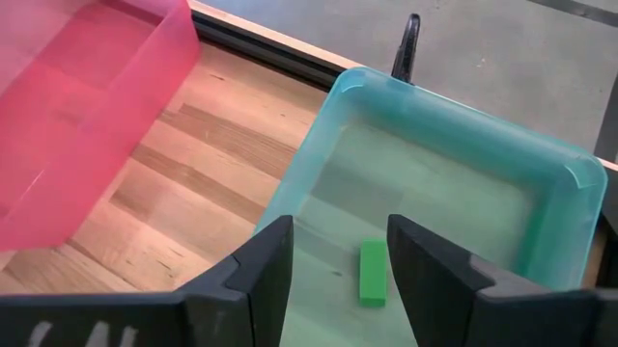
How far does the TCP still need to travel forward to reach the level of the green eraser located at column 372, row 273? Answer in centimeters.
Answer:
10.6cm
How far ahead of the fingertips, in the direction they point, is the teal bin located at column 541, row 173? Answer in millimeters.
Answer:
134mm
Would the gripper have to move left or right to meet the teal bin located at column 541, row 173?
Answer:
right
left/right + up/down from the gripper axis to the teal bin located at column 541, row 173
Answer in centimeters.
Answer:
16.6cm right and 2.9cm down
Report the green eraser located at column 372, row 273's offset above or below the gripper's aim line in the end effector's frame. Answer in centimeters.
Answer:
10.1cm down
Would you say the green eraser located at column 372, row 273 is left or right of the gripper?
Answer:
right
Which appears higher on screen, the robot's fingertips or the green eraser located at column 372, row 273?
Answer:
the robot's fingertips
